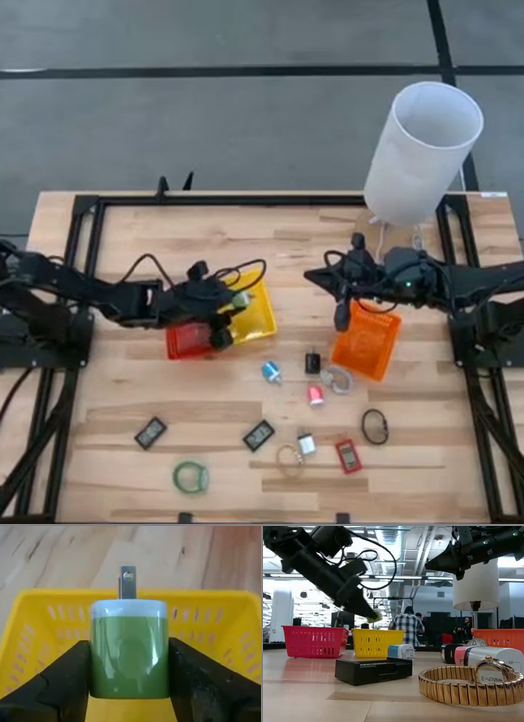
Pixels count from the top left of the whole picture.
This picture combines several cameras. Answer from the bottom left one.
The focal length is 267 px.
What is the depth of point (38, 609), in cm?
18.6
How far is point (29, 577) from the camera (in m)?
0.266
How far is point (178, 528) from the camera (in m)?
0.282
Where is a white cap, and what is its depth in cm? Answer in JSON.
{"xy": [128, 608], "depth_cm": 9.1}
